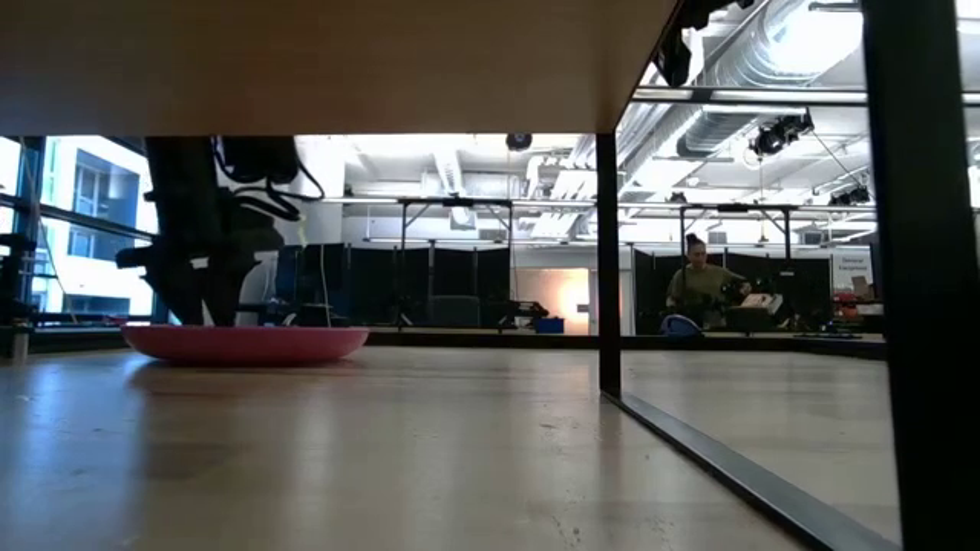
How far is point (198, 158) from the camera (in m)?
0.471
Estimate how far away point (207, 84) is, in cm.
46.9
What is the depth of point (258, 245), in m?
0.446
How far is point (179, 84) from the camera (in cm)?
45.6
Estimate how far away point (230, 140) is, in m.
0.495
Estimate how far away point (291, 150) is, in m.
0.517
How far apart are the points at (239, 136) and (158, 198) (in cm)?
9.3
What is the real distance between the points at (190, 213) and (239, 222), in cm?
4.7
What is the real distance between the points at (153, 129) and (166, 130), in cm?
1.1
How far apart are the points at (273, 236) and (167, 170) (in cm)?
11.3
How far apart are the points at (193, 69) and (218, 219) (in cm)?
13.9
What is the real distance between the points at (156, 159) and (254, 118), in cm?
10.2
